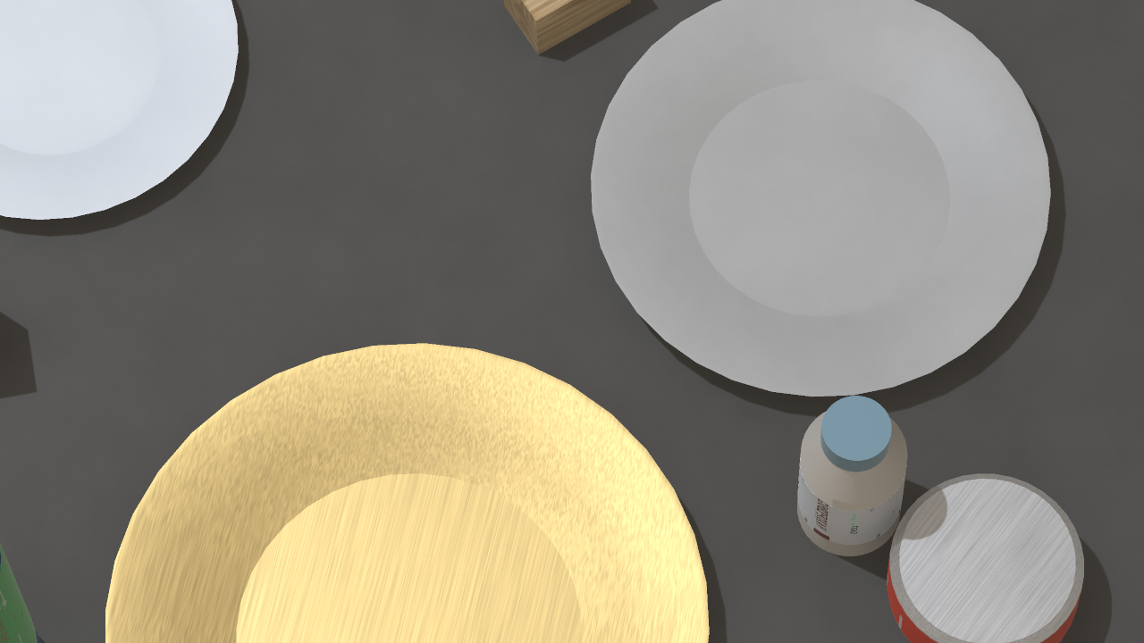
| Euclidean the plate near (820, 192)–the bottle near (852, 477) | 19 cm. |
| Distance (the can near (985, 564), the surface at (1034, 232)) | 17 cm. |
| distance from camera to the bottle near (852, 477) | 187 cm. |
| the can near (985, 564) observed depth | 190 cm. |
